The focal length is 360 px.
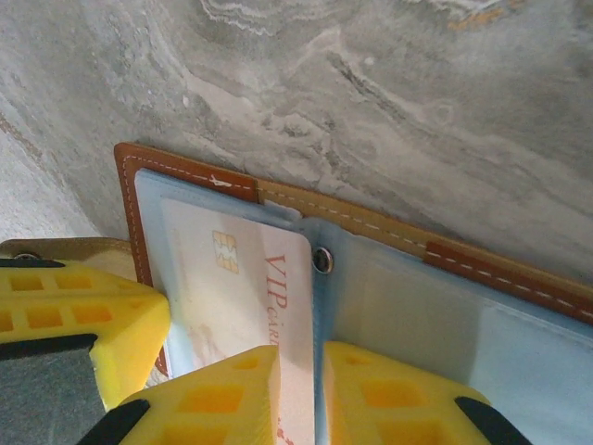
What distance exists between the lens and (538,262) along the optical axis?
0.215 ft

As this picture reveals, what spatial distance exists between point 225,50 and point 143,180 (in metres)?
0.050

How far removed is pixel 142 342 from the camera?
11.3cm

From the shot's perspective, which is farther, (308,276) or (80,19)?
(80,19)

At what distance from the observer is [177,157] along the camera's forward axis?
10.5 cm

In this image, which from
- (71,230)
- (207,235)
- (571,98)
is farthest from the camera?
(71,230)

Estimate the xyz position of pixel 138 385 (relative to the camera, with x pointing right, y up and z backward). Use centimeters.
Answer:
(-5.0, -5.1, -11.2)

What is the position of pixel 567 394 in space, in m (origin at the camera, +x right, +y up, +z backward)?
(0.049, -0.031, -0.065)

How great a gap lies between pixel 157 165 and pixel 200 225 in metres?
0.023

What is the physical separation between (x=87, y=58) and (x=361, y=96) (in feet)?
0.311

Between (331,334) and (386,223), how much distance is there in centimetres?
3.4

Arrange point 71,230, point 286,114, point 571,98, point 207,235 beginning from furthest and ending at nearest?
point 71,230, point 207,235, point 286,114, point 571,98

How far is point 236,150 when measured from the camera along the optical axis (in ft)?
0.312

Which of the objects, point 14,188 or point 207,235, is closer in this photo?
point 207,235

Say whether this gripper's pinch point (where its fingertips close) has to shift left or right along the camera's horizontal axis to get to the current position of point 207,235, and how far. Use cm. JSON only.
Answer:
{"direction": "left", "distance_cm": 2.8}

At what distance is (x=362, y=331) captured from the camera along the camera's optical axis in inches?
3.42

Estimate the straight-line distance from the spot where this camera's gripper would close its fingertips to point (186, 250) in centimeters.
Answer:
5.0

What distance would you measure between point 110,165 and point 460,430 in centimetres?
13.1

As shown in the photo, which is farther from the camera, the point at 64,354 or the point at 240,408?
the point at 64,354

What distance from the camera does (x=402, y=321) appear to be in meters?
0.080

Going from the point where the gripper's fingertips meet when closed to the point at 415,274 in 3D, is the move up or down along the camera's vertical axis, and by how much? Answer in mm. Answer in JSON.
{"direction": "up", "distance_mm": 25}

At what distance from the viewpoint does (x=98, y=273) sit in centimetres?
12.7

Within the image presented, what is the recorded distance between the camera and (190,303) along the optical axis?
0.124m

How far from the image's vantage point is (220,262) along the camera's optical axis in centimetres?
10.8

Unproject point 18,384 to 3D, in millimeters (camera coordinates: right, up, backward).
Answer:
(-64, -37, -83)

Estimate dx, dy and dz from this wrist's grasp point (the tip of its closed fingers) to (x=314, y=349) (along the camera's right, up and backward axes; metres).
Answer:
(0.003, 0.002, -0.003)
